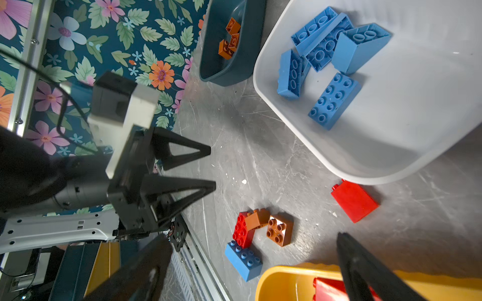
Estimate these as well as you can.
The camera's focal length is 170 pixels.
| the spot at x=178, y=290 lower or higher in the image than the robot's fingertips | Lower. |
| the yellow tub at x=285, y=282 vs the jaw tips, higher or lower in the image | Lower. |
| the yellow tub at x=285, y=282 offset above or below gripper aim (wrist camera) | Down by 6.4 inches. |
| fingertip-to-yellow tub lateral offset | Right by 1.7 inches. |
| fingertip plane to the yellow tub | 2.3 inches. |
